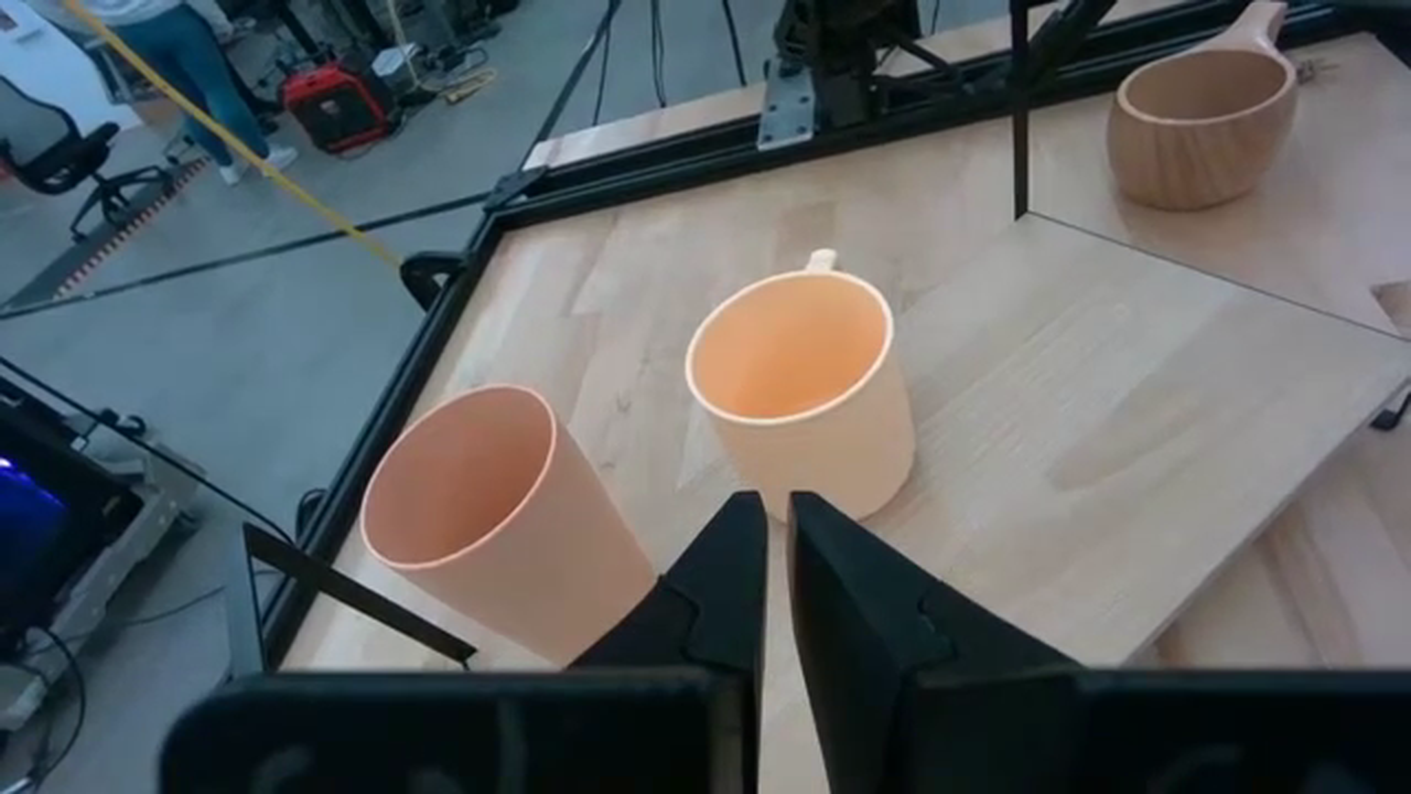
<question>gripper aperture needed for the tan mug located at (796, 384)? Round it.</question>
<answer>7 cm</answer>
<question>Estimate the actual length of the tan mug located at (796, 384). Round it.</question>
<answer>11 cm</answer>
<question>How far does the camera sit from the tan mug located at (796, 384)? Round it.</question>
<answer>34 cm</answer>
